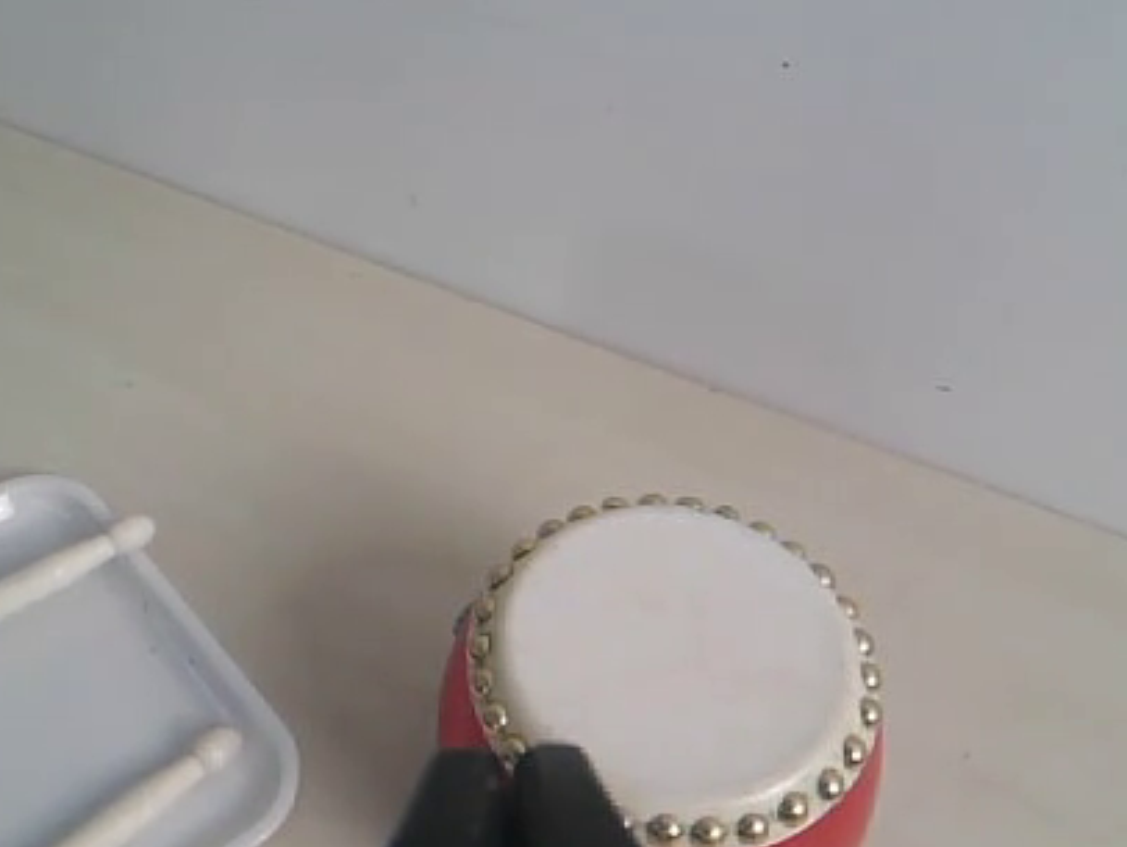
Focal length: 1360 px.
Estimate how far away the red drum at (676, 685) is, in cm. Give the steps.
Actual size ≈ 13.2 cm
Edge pixels: (503, 563), (866, 819)
Size in the image = √((866 - 503)² + (819 - 563)²) = 444 px
Depth = focal length × actual size / size in the image = 1360 × 13.2 / 444 = 40.4 cm
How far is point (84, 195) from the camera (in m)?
0.713
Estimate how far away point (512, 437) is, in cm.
61.2
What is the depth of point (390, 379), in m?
0.634
